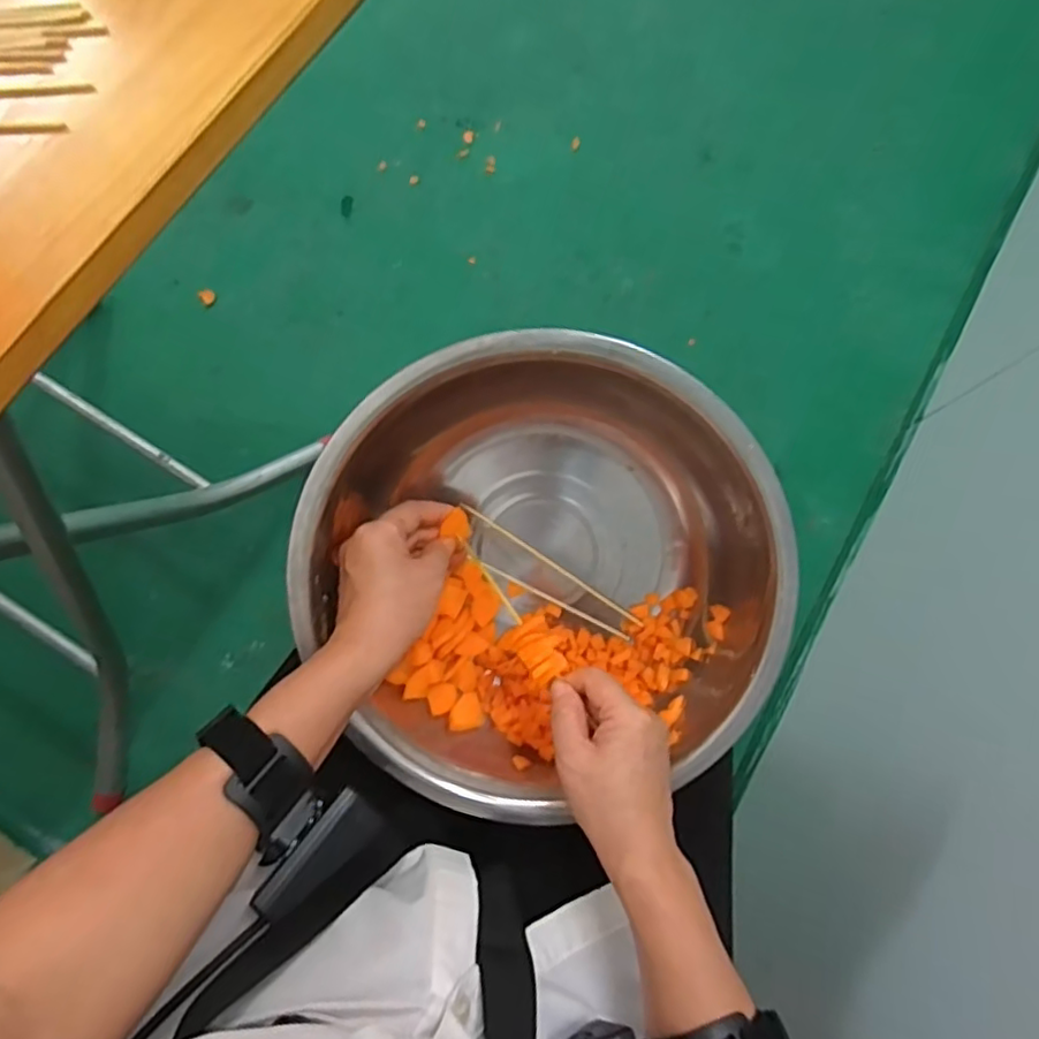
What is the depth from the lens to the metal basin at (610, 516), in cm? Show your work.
Opposite edges: (286, 576), (799, 576)
True size across the line of sight ≈ 33.3 cm
Size in pixels = 799 - 286 = 513 px
Focal length ≈ 690 px
Depth = focal length · true size / size in pixels = 690 · 33.3 / 513 = 44.8 cm
